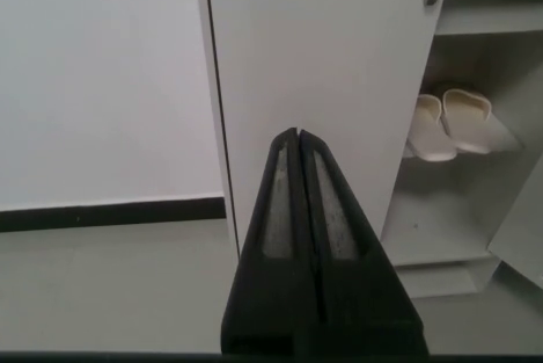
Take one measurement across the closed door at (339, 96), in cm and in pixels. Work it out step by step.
Real size ≈ 22.6 cm
Endpoints: (222, 96), (416, 96)
Size in the image = 416 - 222 = 194 px
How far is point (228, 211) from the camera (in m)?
0.53
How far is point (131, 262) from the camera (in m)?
0.85
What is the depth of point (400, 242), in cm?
72.1
